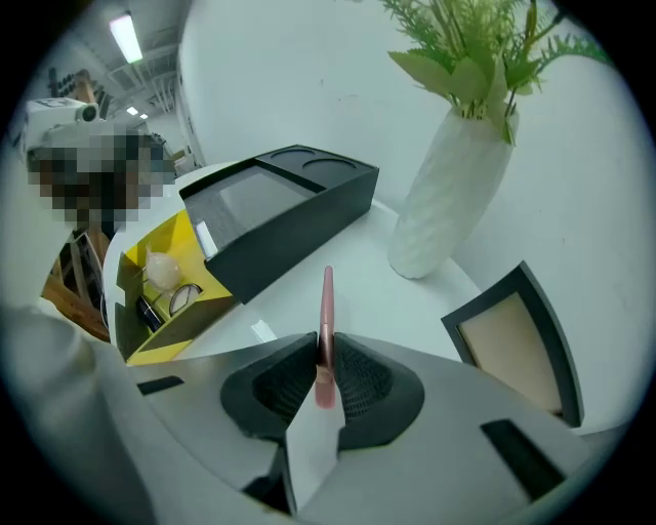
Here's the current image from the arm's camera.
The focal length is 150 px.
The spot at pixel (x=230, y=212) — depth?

16.2 cm.

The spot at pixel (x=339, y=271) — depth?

19.5 cm.

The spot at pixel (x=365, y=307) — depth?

16.8 cm.

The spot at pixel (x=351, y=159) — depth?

22.9 cm.

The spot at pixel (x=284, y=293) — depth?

17.4 cm.

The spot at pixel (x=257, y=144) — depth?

51.8 cm.

